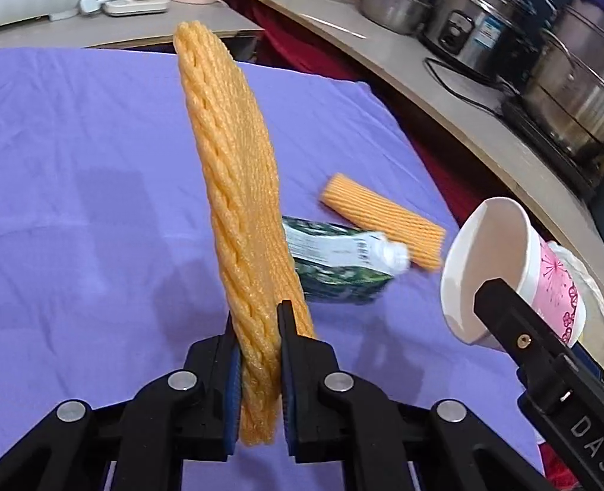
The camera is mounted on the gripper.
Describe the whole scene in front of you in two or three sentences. A black gripper holds a long, ridged, yellow-orange piece above a surface covered with purple cloth. Behind it lie a green container with a white cap and another ridged orange piece, and a second black gripper holds a white and pink cup on the right. Metal pots and a cooker stand on a counter in the background.
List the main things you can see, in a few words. Ridged orange pieces, green container, cup, purple cloth, pots, grippers
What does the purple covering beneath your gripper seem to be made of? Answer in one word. Fabric
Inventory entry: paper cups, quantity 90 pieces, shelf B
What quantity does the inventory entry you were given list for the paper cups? 90 pieces
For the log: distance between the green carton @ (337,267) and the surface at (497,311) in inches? 6.1 inches.
